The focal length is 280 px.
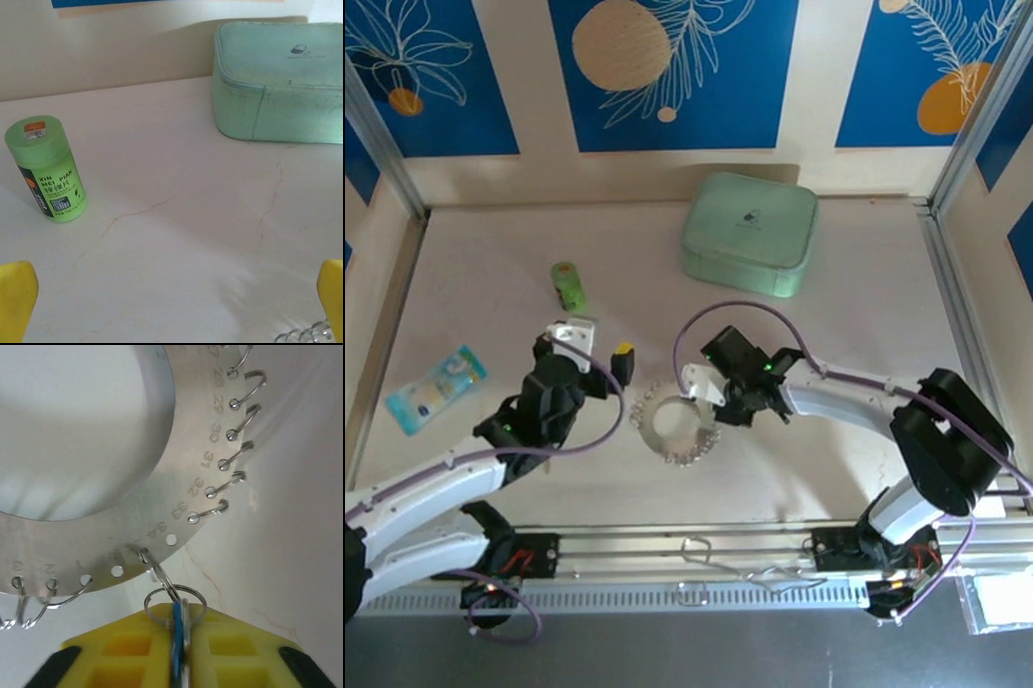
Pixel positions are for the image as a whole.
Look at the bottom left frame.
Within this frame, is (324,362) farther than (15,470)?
Yes

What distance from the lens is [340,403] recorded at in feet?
0.439

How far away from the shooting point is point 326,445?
0.136 metres

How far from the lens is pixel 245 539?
0.133 metres

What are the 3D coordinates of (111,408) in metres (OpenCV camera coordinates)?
(-0.024, -0.043, 0.111)

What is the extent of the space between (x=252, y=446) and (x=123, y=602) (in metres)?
0.090

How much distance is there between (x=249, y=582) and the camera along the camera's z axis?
0.137m

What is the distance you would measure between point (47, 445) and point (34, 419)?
1.0 cm

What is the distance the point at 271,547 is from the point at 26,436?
0.385 feet

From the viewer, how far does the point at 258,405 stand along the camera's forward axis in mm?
123

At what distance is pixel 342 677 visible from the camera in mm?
161

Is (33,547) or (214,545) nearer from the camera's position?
(33,547)

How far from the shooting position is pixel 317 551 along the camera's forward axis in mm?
144

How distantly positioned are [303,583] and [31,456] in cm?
14.1

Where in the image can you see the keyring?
(155, 567)

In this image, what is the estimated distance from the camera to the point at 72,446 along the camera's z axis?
11.0cm

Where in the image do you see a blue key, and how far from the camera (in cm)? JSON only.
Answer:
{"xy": [178, 634], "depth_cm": 6.9}

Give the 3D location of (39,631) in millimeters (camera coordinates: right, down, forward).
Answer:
(-55, 48, 117)
